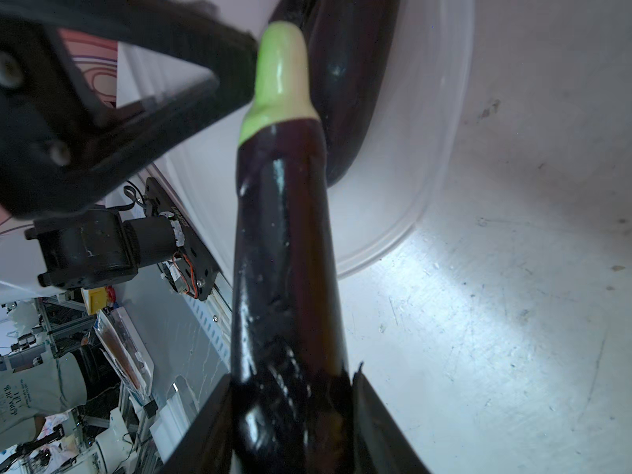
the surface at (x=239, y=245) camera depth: 8.9cm
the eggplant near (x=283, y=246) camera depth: 8.4cm
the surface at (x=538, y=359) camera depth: 15.9cm
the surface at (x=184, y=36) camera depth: 7.3cm
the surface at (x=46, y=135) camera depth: 6.8cm
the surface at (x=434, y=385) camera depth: 19.8cm
